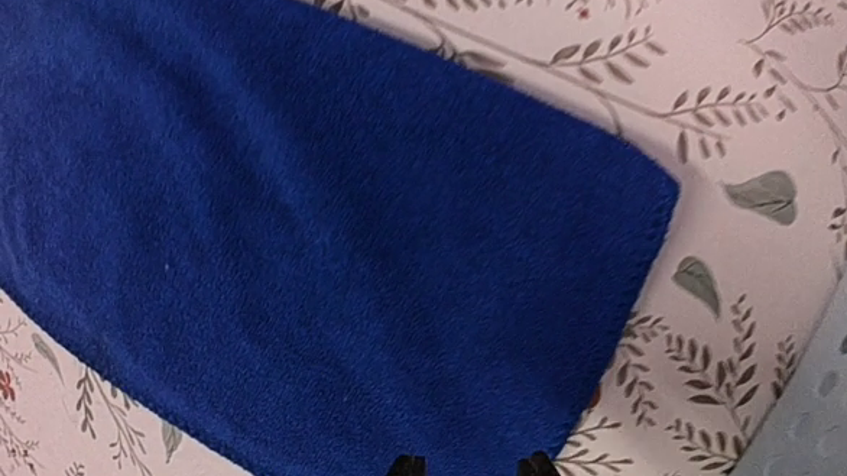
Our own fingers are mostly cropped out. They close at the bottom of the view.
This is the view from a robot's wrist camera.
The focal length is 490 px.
The blue towel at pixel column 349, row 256 closer than 30 millimetres to the fingertips? no
